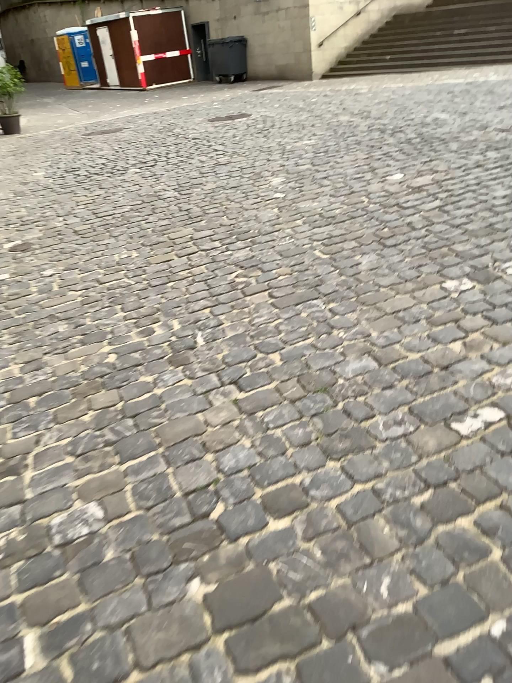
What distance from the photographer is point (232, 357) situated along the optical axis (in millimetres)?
2586

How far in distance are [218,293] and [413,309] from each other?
1.08 meters

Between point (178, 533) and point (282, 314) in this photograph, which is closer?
point (178, 533)

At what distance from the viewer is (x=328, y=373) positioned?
7.84 feet

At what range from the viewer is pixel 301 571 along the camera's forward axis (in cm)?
157

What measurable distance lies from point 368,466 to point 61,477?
42.6 inches

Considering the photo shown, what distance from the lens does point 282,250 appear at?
3.69 meters

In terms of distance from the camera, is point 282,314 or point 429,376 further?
point 282,314

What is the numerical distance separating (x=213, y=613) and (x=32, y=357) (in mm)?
1789

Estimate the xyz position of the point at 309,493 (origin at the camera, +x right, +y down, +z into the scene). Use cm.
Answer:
(17, 49, 182)

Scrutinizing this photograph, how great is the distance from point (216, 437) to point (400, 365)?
834mm

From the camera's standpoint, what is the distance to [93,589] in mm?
1610

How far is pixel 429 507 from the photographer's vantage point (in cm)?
171

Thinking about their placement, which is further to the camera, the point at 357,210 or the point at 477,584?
the point at 357,210

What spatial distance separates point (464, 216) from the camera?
3.80m

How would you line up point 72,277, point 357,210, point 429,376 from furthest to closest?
point 357,210, point 72,277, point 429,376

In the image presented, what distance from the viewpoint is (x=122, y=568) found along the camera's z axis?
166 centimetres

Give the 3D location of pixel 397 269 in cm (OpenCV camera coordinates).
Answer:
(79, -39, 321)

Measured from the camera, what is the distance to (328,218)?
4.16 meters

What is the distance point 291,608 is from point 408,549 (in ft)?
1.22

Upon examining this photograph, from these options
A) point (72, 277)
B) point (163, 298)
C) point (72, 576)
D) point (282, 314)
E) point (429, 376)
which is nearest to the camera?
point (72, 576)

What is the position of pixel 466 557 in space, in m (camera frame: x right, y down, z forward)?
(0.57, 0.59, 1.54)

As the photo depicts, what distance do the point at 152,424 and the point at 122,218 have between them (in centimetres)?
312
